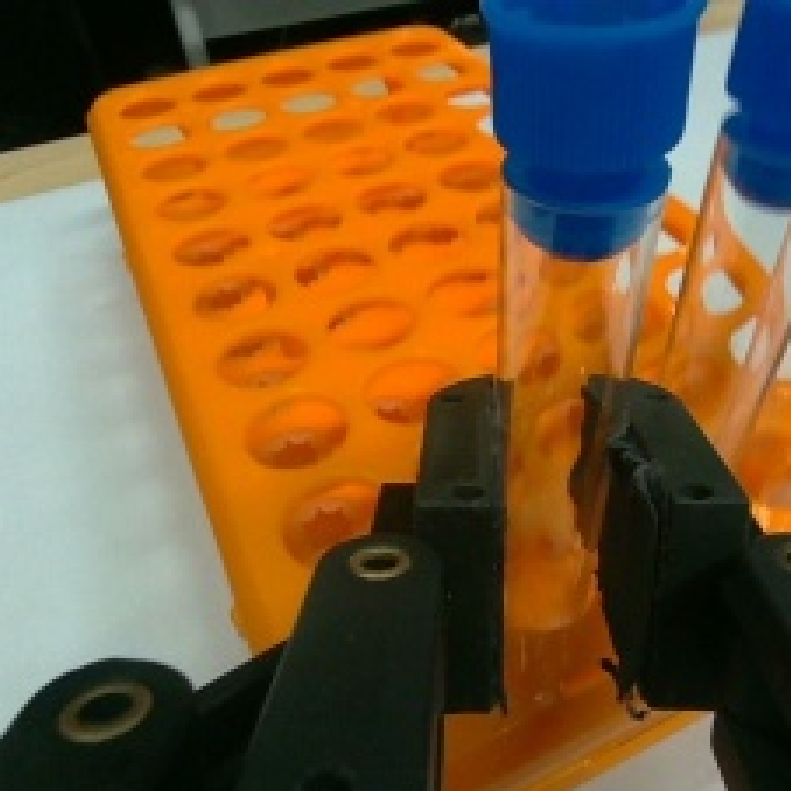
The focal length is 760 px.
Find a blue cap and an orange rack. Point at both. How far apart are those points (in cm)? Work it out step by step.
Blue cap: at (593, 57), depth ≈ 5.2 cm
Orange rack: at (302, 162), depth ≈ 20.6 cm
Difference in the image plane ≈ 7.1 cm
Depth difference = 20.6 - 5.2 = 15.4 cm
Total distance = √(difference in the image plane² + depth difference²) = √(7.1² + 15.4²) = 17.0 cm
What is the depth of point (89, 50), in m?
1.341
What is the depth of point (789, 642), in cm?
6.2
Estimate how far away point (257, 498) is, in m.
0.124
